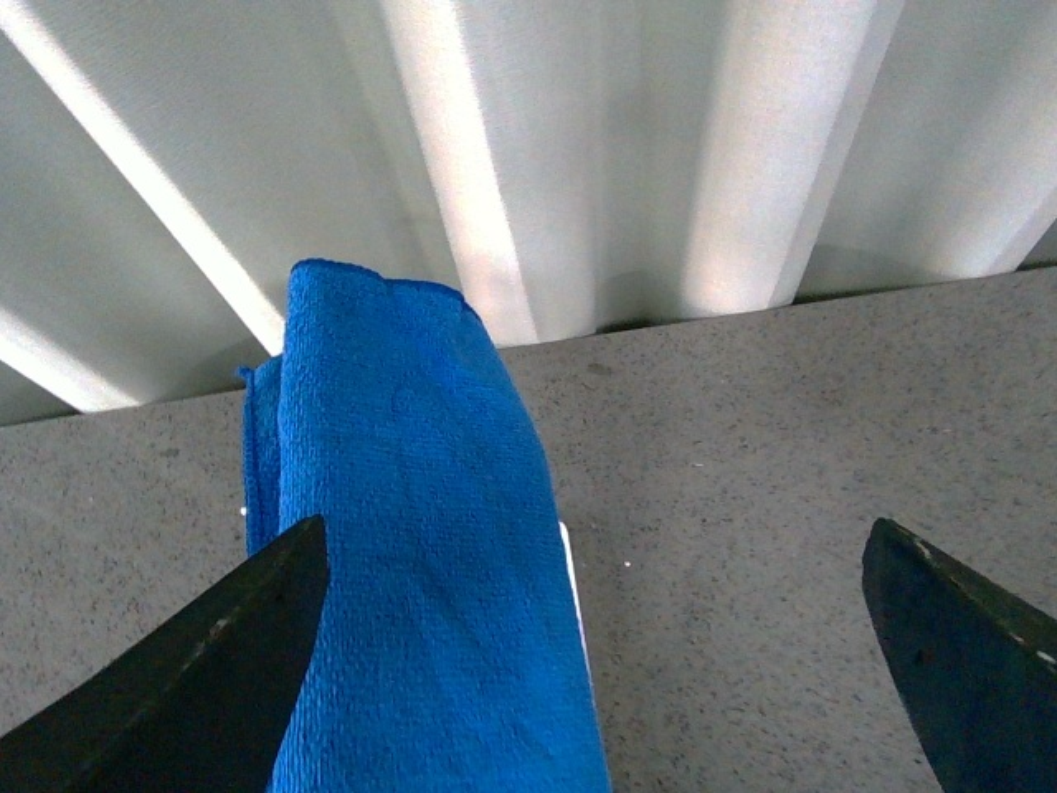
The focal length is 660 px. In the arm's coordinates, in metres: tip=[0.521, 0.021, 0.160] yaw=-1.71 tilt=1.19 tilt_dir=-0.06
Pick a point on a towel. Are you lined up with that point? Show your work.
Towel: at (390, 430)
Spot straight below the gripper: (629, 791)
Error right in the picture ≈ -0.071 m
Error up in the picture ≈ 0.087 m
Picture right, in the arm's axes = (cos(yaw), sin(yaw)) = (cos(-1.71), sin(-1.71)) = (-0.139, -0.990)
Picture up, in the arm's axes = (-sin(yaw), cos(yaw)) = (0.990, -0.139)
Move = error right × picture right + error up × picture up = -0.071 × (-0.139, -0.990) + 0.087 × (0.990, -0.139) = (0.096, 0.058) m
Target = tip + move = (0.521, 0.021) + (0.096, 0.058) = (0.617, 0.079) m
Distance to move = √(0.096² + 0.058²) = 0.112 m
Lined up (within 0.02 m)? 0.112 ≥ 0.02, so no
